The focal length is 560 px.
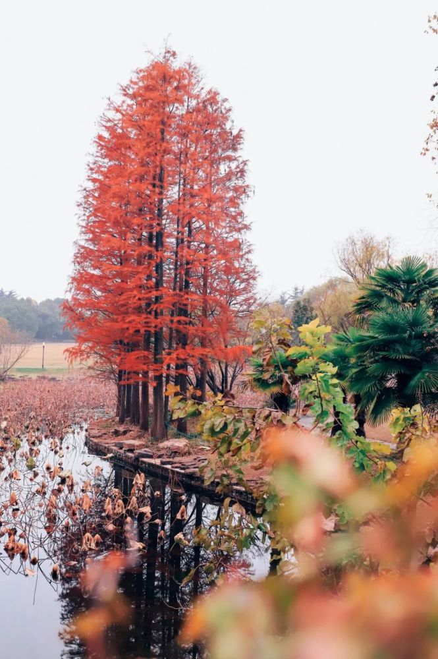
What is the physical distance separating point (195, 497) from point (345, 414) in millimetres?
10315

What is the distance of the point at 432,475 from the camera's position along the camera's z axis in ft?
8.73

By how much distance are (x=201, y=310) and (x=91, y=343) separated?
4532 mm

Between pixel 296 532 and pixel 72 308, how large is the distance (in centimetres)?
1917

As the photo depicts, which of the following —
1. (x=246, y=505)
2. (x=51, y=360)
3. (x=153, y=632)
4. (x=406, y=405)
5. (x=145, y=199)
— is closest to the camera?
(x=153, y=632)

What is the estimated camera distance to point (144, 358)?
59.9 feet

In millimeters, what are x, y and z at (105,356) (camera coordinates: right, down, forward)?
(-3900, 941, 19375)

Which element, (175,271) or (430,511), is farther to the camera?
(175,271)

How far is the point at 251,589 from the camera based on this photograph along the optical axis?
127cm

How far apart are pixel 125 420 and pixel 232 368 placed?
7.34 m

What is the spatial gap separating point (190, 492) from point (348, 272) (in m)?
25.0

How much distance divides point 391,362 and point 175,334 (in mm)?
10103

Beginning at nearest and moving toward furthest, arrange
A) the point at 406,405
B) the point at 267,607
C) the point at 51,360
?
the point at 267,607 < the point at 406,405 < the point at 51,360

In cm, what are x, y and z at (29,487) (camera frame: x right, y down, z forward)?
(-421, 353, 1255)

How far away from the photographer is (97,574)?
836 cm

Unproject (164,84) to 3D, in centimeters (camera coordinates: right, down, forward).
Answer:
(-175, -794, 1822)

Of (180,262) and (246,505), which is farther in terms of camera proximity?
(180,262)

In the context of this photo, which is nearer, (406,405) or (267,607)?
(267,607)

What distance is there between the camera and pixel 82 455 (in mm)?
17484

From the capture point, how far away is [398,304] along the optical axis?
35.9ft

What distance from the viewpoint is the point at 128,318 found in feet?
55.8

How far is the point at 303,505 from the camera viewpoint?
58.0 inches

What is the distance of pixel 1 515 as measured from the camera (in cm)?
1014
